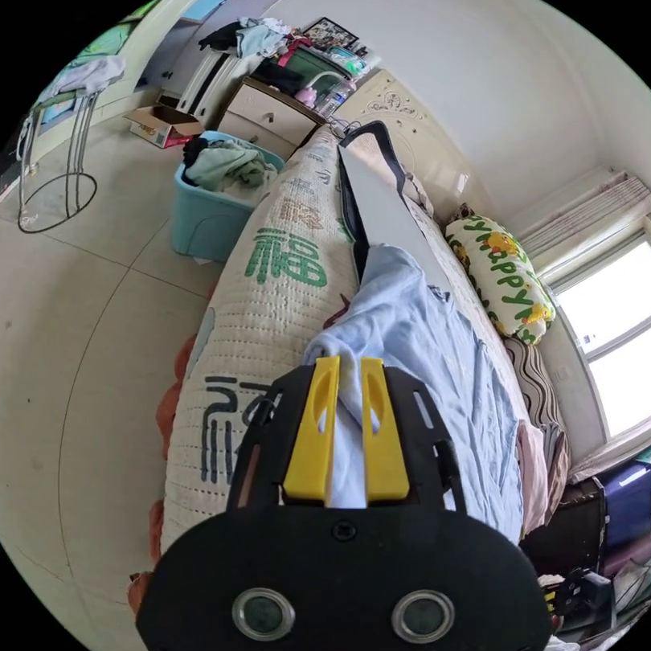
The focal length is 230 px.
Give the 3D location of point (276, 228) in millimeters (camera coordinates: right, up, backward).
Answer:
(-69, 135, -300)

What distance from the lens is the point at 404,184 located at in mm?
1339

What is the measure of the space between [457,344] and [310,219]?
0.384 meters

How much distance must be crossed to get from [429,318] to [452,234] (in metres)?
1.604

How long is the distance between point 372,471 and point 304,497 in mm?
23

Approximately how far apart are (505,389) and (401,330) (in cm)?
46.5

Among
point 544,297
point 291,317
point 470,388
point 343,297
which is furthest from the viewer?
point 544,297

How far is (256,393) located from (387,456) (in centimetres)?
12.1

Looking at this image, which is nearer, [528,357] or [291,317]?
[291,317]

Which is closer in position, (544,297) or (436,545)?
(436,545)

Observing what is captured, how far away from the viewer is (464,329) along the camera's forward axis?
1.754 feet

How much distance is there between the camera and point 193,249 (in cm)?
71.8

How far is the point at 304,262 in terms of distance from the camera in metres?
0.274

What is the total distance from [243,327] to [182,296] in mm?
617

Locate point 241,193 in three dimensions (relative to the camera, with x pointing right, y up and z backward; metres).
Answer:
(-0.288, 0.447, -0.671)

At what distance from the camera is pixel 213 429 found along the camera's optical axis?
0.137m

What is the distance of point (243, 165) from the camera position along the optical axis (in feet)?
2.054

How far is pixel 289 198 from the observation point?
37.7 centimetres

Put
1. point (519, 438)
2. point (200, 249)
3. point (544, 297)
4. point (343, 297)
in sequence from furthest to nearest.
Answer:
point (544, 297), point (200, 249), point (519, 438), point (343, 297)

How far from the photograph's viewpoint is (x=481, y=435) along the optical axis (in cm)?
29.0

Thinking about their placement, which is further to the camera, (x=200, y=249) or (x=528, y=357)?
(x=528, y=357)

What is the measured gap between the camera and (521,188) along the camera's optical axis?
61.15 inches

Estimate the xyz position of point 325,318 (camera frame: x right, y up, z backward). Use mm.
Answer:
(-1, 7, -239)
